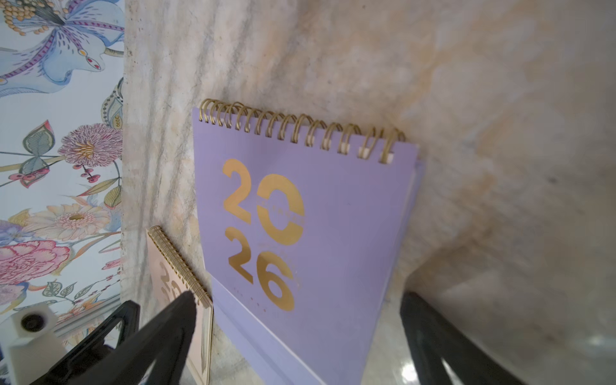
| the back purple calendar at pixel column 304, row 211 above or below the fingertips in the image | Above |
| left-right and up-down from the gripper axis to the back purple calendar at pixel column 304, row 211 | 1 millimetre right / 29 millimetres up |
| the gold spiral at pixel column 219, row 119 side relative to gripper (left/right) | Left |
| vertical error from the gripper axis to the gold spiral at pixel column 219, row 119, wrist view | 62 millimetres up |
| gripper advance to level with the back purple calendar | 27 millimetres |
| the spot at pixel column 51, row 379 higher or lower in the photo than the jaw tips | Lower |
